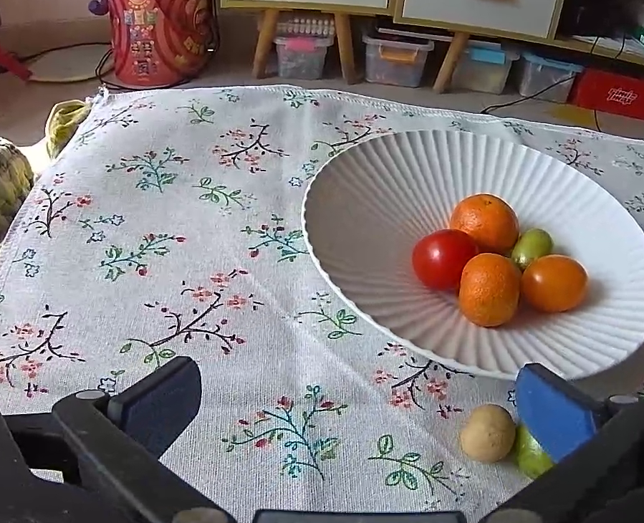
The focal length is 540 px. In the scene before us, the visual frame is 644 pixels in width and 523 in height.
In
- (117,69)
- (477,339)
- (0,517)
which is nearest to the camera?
(0,517)

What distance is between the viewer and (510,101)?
4.157ft

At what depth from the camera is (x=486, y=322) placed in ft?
0.841

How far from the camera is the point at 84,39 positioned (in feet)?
4.418

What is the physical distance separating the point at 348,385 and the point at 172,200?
6.92 inches

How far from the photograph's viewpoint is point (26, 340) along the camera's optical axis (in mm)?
249

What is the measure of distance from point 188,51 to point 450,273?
1.110m

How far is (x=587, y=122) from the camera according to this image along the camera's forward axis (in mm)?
1225

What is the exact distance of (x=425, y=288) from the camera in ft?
0.953

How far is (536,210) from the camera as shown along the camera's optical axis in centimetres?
33.4

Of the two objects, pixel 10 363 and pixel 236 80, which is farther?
pixel 236 80

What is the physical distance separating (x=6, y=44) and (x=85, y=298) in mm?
1512

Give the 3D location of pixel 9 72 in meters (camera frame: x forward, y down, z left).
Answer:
(1.251, -0.518, 0.890)

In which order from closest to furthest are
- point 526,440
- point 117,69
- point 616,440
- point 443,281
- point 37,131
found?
point 616,440 → point 526,440 → point 443,281 → point 37,131 → point 117,69

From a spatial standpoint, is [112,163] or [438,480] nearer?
[438,480]

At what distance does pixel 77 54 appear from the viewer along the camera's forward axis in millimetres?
1310

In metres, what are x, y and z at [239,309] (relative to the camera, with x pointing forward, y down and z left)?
(0.281, 0.026, 0.044)

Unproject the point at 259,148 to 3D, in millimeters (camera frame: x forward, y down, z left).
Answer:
(392, -84, 47)

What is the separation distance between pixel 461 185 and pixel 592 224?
0.092 meters

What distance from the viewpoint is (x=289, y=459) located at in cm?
22.1

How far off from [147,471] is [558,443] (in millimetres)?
88

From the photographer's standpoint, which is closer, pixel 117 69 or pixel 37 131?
pixel 37 131

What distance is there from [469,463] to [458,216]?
0.481 feet
